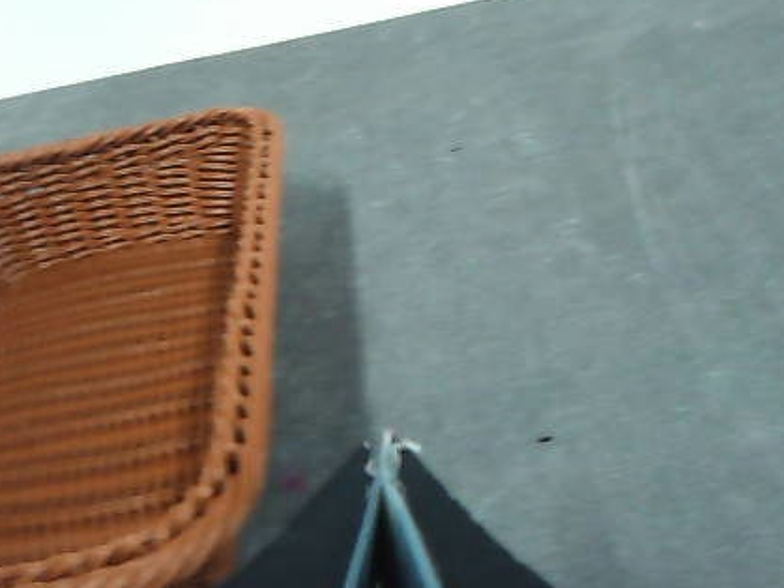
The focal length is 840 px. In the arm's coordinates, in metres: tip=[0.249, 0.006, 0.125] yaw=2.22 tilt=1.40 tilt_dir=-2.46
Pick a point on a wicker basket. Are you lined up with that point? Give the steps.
Wicker basket: at (25, 373)
Where the gripper would land if it went straight down: below the picture
Gap right in the picture ~ -0.178 m
Gap up in the picture ~ 0.197 m
Picture right, in the arm's axes = (cos(yaw), sin(yaw)) = (cos(2.22), sin(2.22)) = (-0.605, 0.797)
Picture up, in the arm's axes = (-sin(yaw), cos(yaw)) = (-0.797, -0.605)
Move = gap right * picture right + gap up * picture up = -0.178 * (-0.605, 0.797) + 0.197 * (-0.797, -0.605) = (-0.049, -0.261) m
New position = tip + move = (0.249, 0.006) + (-0.049, -0.261) = (0.200, -0.255) m
Distance to move = sqrt((-0.049)**2 + (-0.261)**2) = 0.266 m
Lined up (within 0.02 m)? 0.266 >= 0.02, so no
